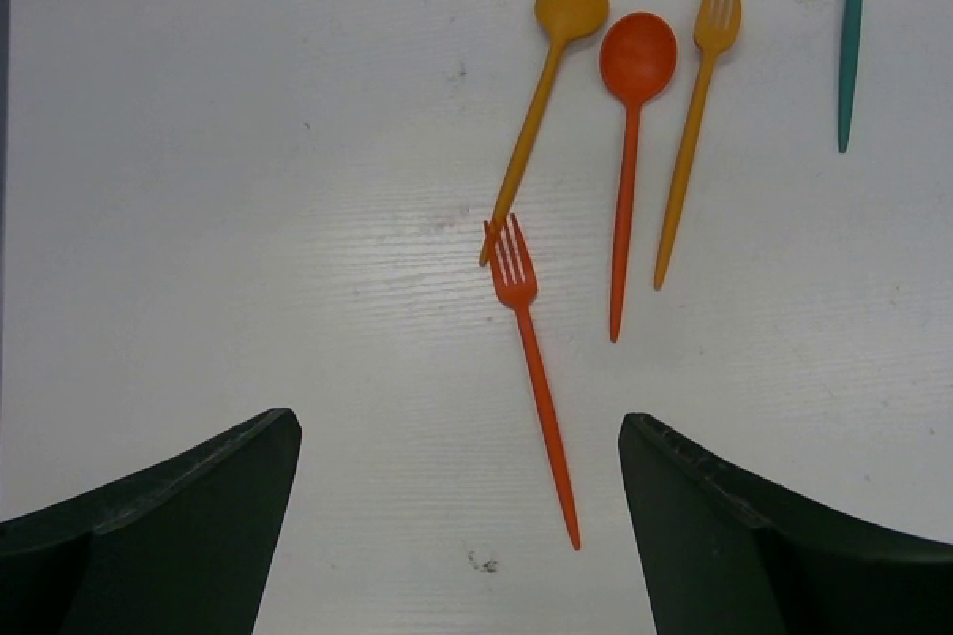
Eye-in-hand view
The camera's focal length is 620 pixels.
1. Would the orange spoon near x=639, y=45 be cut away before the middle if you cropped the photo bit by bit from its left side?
no
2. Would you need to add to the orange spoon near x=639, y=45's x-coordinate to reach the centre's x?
no
